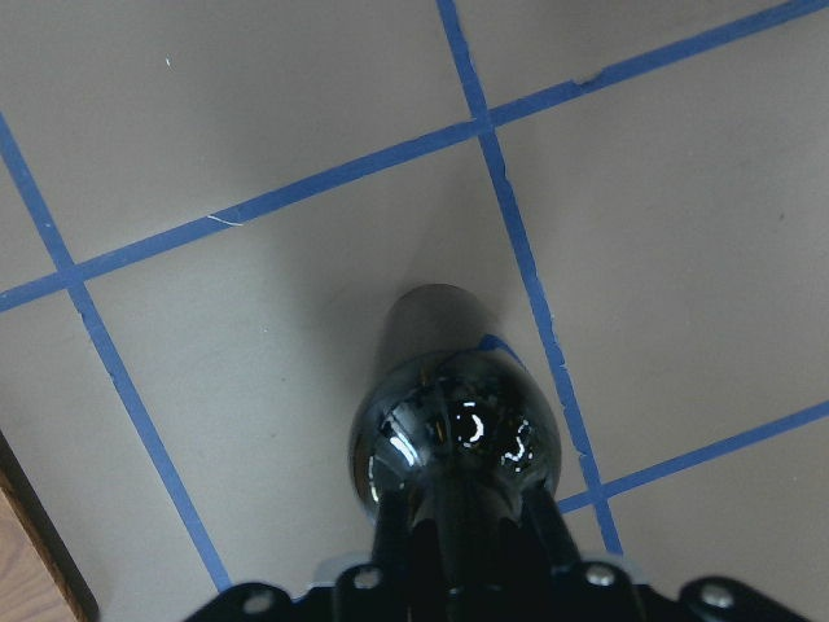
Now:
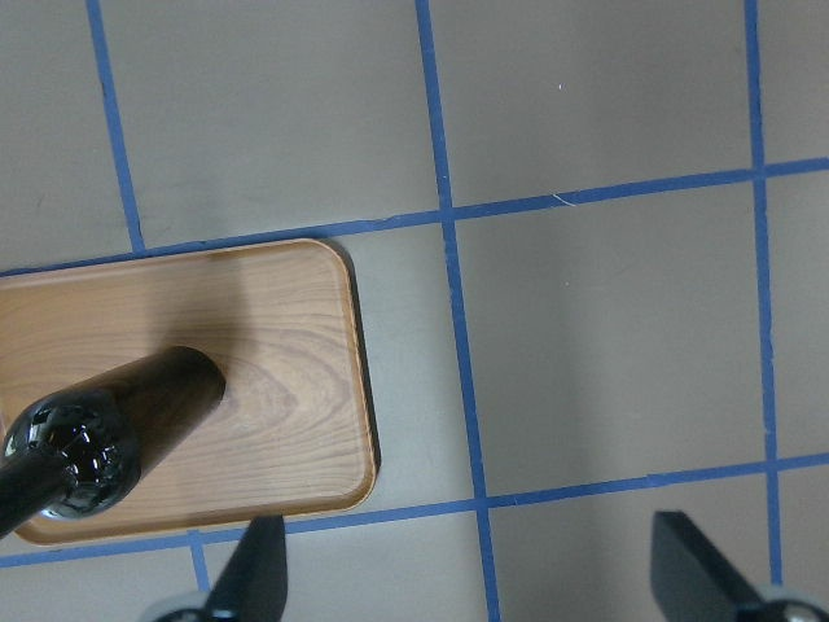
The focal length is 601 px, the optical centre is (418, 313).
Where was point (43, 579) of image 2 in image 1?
out of view
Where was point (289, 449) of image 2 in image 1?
out of view
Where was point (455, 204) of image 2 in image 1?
[76, 259]
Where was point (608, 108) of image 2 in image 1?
[246, 78]
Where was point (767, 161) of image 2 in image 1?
[491, 104]
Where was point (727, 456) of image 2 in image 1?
hidden
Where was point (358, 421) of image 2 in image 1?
[44, 567]
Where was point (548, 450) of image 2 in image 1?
[307, 541]
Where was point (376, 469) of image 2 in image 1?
[89, 619]
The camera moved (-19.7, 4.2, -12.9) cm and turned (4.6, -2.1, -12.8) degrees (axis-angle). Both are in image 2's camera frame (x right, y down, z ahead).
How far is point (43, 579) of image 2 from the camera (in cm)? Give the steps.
Match in image 1: out of view, so can't triangulate
Depth by eye: about 51.4 cm
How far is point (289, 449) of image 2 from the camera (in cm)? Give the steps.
Match in image 1: out of view, so can't triangulate
Depth by eye: about 49.6 cm
